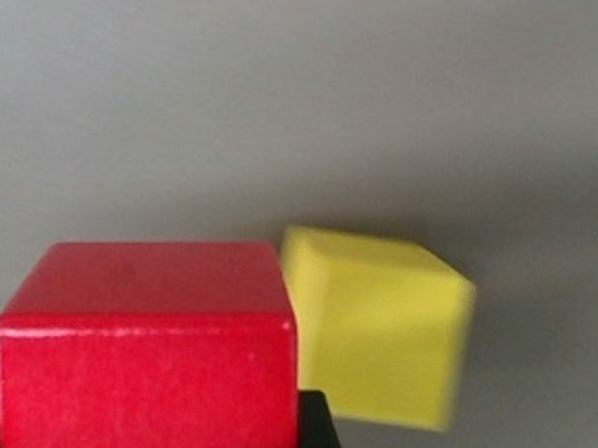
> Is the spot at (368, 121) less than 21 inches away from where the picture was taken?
yes
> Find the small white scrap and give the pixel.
no small white scrap in view
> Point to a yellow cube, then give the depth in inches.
(372, 324), 10.0 inches
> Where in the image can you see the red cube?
(148, 420)
